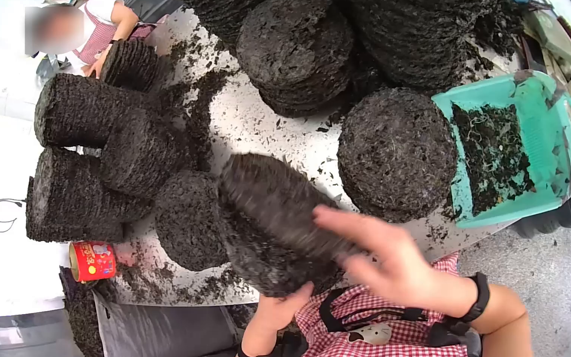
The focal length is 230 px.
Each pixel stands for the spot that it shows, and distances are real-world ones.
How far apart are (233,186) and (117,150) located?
1.307ft

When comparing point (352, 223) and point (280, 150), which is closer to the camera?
point (352, 223)

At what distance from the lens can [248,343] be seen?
27.5cm

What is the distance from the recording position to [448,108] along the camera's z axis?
0.34 meters

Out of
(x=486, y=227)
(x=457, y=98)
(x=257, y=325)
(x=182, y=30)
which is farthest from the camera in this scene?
(x=182, y=30)

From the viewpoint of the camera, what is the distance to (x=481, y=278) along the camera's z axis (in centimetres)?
19.3

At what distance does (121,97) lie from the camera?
509 mm

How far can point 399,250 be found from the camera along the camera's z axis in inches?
7.38

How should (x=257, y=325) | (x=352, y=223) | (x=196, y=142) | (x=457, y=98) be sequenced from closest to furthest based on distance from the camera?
(x=352, y=223) < (x=257, y=325) < (x=457, y=98) < (x=196, y=142)

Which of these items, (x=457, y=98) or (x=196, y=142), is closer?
(x=457, y=98)

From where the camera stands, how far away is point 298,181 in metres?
0.34

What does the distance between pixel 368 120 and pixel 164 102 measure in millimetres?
603

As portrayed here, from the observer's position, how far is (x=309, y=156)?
0.45 meters

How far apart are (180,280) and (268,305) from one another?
1.354ft

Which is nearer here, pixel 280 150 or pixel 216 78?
pixel 280 150

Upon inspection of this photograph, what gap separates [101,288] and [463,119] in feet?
4.34

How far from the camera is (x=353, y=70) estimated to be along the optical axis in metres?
0.41

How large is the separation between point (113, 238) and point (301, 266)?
0.73 m

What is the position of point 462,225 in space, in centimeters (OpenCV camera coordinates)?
(32.4, 7.9, 32.4)

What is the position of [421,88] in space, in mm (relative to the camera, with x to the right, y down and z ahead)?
(252, -170, 350)

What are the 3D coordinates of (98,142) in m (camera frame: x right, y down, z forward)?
(-0.502, -0.106, 0.467)

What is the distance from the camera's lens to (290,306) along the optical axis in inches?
9.87

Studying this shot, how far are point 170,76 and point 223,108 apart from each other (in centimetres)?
30.2
